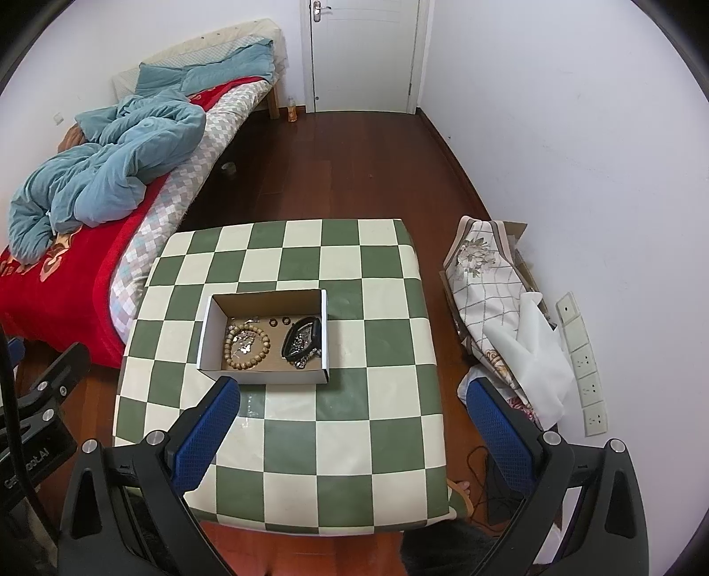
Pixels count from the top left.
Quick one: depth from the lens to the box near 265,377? 34.7 cm.
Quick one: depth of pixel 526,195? 82.9 cm.
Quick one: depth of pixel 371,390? 38.7 cm.
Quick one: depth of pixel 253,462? 32.4 cm.
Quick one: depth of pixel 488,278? 77.2 cm.
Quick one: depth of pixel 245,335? 42.2 cm.
